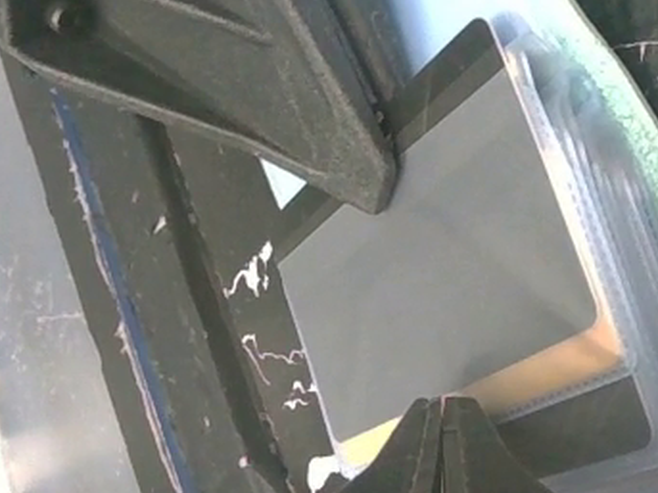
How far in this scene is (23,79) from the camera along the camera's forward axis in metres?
0.44

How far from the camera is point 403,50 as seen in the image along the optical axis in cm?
16.2

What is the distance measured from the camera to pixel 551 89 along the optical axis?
0.13 meters

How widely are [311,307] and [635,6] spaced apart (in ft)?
0.32

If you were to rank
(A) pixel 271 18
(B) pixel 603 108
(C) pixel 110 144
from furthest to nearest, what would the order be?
(C) pixel 110 144, (A) pixel 271 18, (B) pixel 603 108

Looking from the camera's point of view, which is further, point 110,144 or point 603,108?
point 110,144

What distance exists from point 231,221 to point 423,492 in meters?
0.18

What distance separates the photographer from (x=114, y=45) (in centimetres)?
17.8

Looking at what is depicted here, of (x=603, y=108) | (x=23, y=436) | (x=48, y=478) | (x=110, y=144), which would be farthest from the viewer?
(x=23, y=436)

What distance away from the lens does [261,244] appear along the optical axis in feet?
0.84

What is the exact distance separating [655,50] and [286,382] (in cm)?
16.0

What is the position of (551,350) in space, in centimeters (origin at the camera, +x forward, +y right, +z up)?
(13.3, 3.7, -1.7)

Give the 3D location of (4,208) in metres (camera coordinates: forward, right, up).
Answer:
(0.531, -0.190, 0.021)

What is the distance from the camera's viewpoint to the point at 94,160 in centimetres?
38.2

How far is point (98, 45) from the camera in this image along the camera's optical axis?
0.18 m

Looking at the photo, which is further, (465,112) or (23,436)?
(23,436)

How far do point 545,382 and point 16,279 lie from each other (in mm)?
467

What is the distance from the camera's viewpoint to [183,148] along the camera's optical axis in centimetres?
29.3

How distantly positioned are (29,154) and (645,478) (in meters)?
0.40

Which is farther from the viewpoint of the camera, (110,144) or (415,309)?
(110,144)

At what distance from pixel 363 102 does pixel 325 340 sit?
59 millimetres

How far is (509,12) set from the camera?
0.14m

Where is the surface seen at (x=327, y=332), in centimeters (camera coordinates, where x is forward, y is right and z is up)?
(18.6, 0.0, -1.9)
